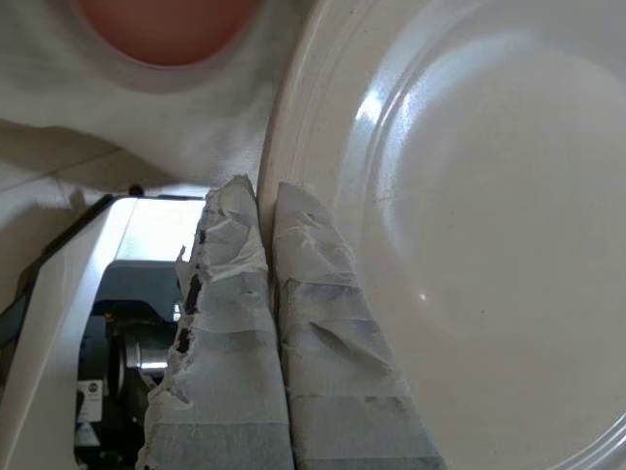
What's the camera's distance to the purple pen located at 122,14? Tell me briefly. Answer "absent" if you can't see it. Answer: absent
Can you tell how far the small cream plate located at 557,205 is from the camera? Tell me briefly. Answer "absent" if you can't see it. Answer: 19.1 cm or so.
